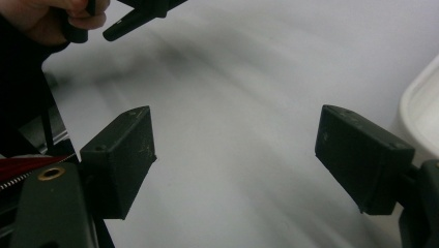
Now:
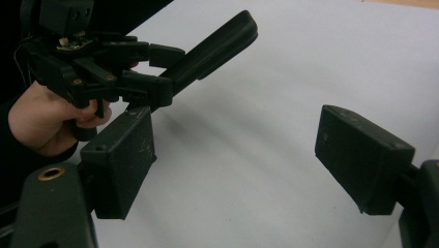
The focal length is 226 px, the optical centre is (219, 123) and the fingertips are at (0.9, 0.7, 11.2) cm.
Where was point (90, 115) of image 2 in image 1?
[82, 9]
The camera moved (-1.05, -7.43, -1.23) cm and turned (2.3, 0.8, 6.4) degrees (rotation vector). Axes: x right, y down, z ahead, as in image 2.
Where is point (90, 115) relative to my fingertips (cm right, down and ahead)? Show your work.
In image 1: (82, 9)
Lens distortion: small
Without the rotation = (82, 9) rotated by (-2.3, -0.8, -6.4) degrees = (69, 35)
Shift in y = 35 − 115 = -80 px
Pixels from centre = 35 − 123 = -88 px
Depth = (focal length × move down − pixels from centre × move ahead) / shift = (226 × (-7.43) − (-88) × (-1.23)) / (-80) = (-1679.18 − 108.24) / (-80) = -1787.42 / (-80) = 22.3 cm
Right of the camera ≈ -12.8 cm
Down from the camera ≈ -0.9 cm
Offset = (right, down, depth) − fingertips = (-12.8, -0.9, 22.3) − (0.9, 0.7, 11.2) = (-13.7, -1.6, 11.1) cm
Between the fingers? no
